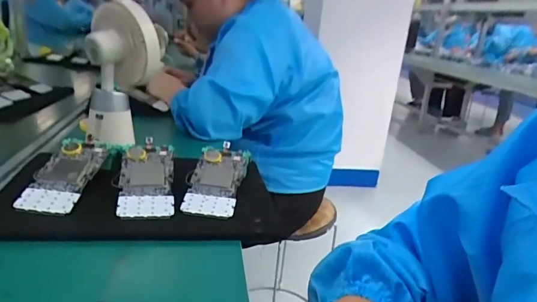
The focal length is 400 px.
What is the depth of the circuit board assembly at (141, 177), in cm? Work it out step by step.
Opposite edges: (147, 136), (147, 218)
Actual size ≈ 10.6 cm
Apparent size = 218 − 136 = 82 px
Depth = focal length × actual size / apparent size = 400 × 10.6 / 82 = 51.7 cm
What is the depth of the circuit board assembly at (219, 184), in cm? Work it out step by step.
Opposite edges: (228, 141), (204, 216)
Actual size ≈ 10.7 cm
Apparent size = √((228 − 204)² + (216 − 141)²) = 79 px
Depth = focal length × actual size / apparent size = 400 × 10.7 / 79 = 54.2 cm
